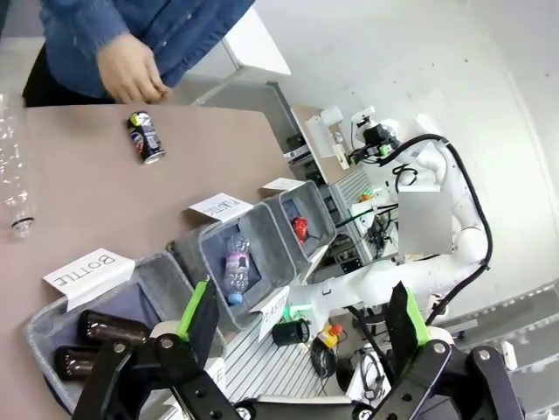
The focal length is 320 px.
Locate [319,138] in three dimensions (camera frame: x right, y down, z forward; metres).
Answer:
(0.273, -0.525, 2.143)

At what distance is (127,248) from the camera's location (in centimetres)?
55.0

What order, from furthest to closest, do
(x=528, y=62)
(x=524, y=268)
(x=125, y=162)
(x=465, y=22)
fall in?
(x=524, y=268) > (x=465, y=22) > (x=528, y=62) > (x=125, y=162)

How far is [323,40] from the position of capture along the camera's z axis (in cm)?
334.6

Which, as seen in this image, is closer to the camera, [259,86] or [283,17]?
[283,17]

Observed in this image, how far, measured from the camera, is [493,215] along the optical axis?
306.8 centimetres

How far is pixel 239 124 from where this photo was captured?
3.431 feet

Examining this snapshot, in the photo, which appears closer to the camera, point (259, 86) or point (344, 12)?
point (344, 12)

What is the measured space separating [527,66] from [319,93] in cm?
255.5

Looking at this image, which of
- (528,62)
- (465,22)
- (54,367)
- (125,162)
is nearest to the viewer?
(54,367)

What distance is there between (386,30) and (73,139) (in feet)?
12.13

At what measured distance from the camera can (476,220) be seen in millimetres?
819

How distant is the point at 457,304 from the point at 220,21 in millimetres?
4032

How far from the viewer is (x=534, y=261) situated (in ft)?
9.49

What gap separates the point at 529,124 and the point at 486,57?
0.88 metres

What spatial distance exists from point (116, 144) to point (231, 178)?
0.36m

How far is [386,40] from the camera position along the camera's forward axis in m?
3.18

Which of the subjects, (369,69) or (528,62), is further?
(369,69)

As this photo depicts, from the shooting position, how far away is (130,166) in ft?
2.03

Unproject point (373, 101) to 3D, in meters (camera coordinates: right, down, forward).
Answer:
(1.093, -1.315, 3.447)

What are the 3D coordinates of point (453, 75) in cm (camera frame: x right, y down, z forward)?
(194.2, -154.9, 294.1)

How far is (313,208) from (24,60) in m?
1.73

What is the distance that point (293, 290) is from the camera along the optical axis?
1.16 meters
